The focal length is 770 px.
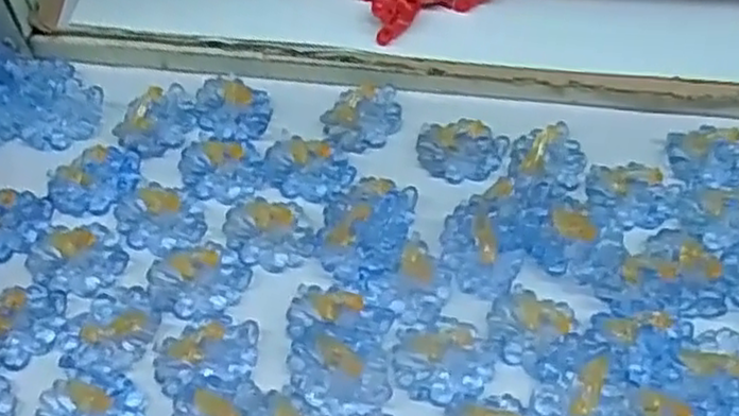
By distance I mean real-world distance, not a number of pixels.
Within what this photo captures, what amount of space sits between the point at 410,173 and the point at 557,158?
63 millimetres

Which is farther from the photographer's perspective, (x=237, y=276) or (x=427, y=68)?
(x=427, y=68)

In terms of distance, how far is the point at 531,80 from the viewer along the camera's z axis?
1.097 ft

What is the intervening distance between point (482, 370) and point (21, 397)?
16.3 cm

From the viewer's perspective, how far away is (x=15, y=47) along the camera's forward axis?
0.354 m

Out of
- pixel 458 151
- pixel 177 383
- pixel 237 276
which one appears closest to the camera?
pixel 177 383

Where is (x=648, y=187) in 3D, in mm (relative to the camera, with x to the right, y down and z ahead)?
(114, -8, 317)

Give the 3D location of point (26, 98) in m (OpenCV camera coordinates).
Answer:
(-0.148, -0.047, 0.333)

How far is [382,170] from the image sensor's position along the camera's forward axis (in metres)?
0.324

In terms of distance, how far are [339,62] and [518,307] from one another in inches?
5.35

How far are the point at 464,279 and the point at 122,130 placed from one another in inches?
6.26

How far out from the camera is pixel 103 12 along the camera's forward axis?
1.176ft

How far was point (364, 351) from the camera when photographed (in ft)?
0.894

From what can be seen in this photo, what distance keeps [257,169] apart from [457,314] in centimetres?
10.4

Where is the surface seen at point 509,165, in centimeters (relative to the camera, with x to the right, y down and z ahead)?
(5.9, -1.8, 32.7)

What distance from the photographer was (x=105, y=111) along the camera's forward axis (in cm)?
33.6

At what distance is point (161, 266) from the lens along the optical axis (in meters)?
0.296

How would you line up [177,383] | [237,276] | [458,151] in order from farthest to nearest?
[458,151]
[237,276]
[177,383]

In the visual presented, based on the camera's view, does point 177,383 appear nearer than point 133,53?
Yes

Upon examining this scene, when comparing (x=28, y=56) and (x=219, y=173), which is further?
(x=28, y=56)

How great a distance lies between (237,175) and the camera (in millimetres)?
321

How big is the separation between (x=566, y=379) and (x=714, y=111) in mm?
143

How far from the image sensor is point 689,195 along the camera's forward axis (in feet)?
1.032
